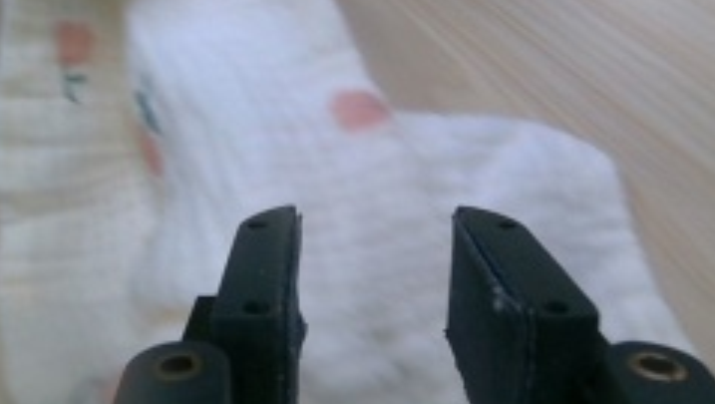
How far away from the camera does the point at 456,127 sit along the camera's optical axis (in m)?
0.213

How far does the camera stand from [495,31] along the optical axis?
0.244m

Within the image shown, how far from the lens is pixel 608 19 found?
0.242 metres

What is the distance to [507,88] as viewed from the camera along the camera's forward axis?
0.747ft

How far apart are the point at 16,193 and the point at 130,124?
0.150ft

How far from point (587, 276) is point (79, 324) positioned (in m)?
0.148

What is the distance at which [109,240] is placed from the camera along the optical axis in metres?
0.206

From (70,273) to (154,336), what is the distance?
0.040 meters

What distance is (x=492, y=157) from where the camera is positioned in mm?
203

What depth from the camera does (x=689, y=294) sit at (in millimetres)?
179

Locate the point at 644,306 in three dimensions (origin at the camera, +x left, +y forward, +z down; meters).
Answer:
(-0.076, 0.176, 0.028)

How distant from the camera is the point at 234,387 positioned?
0.072 meters

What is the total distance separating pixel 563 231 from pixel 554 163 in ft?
0.078

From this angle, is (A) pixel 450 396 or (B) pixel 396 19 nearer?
(A) pixel 450 396

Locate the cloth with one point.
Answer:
(255,118)

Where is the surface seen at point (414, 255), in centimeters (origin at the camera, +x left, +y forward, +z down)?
(-1.5, 18.1, 1.5)

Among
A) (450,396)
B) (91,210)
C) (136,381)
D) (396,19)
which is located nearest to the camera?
(136,381)
